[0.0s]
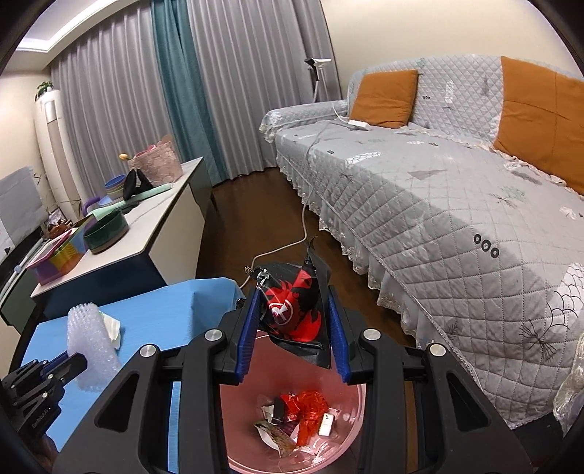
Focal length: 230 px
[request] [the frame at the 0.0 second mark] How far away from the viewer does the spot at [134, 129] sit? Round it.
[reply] around 162 cm
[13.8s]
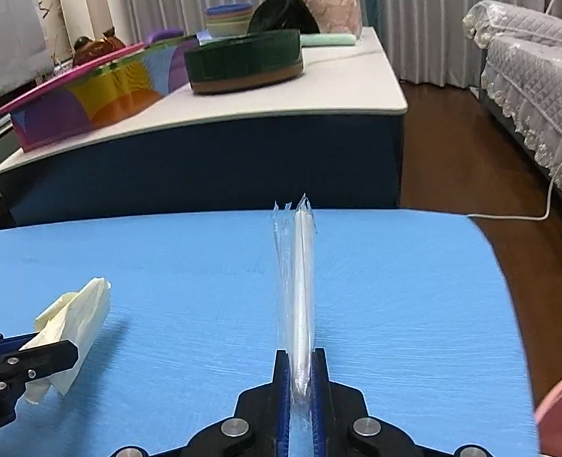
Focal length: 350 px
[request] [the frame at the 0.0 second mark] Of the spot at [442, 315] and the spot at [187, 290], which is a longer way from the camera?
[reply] the spot at [187, 290]
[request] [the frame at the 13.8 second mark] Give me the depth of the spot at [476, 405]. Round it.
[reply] around 16 cm
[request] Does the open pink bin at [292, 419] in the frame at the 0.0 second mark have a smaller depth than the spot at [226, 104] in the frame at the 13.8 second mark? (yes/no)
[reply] no
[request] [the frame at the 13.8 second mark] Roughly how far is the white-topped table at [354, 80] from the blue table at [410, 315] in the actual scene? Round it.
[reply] around 27 cm
